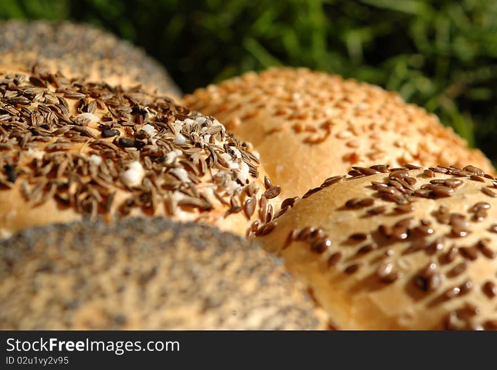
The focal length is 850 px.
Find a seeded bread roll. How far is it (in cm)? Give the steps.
Position in the image: (326, 126)
Endpoints: (184, 101), (489, 162)
Size in pixels = √((489 − 184)² + (162 − 101)²) = 311 px
Real size ≈ 6.8 cm
Distance = focal length × real size / size in pixels = 850 × 6.8 / 311 = 18.6 cm
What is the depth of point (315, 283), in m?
0.146
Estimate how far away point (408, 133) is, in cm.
18.5
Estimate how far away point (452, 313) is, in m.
0.138
